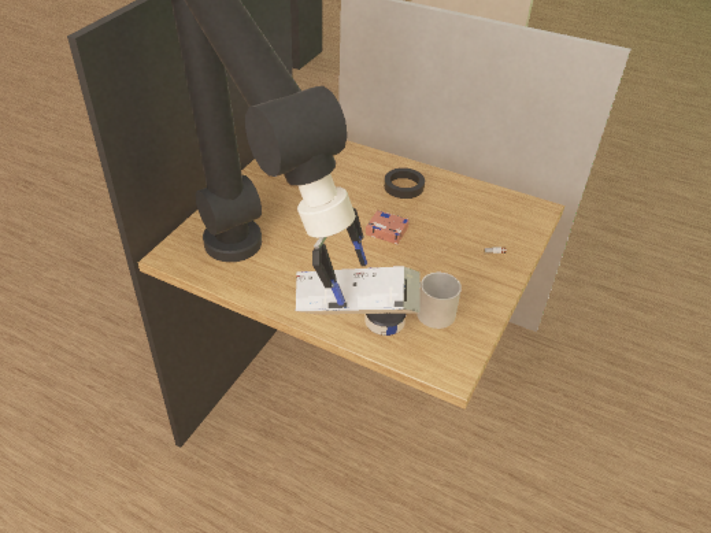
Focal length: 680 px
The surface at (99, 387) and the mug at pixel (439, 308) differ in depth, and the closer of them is the mug at pixel (439, 308).
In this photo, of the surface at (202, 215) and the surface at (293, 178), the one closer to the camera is the surface at (293, 178).
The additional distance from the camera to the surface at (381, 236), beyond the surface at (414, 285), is 1.7 feet.
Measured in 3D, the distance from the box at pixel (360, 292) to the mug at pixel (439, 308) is 1.1 feet.
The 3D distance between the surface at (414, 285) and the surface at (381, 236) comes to 1.7 feet.
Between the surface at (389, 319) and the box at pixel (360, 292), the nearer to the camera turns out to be the box at pixel (360, 292).
